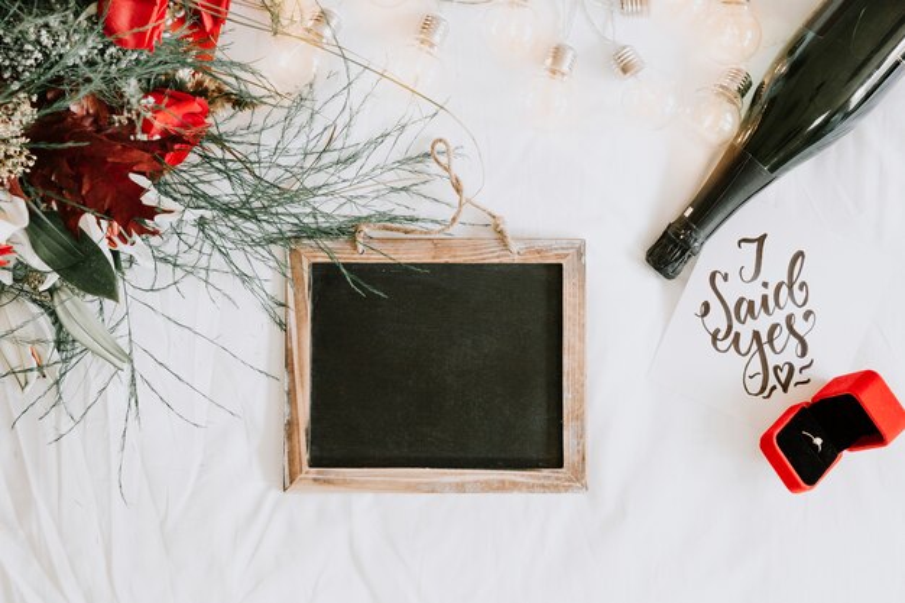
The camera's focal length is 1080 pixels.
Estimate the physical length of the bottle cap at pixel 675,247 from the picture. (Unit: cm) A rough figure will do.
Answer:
4
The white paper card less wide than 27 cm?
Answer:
Yes.
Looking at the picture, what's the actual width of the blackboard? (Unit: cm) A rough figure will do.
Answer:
22
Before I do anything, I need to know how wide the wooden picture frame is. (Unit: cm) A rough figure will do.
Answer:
23
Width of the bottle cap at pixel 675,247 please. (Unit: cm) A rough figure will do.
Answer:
3
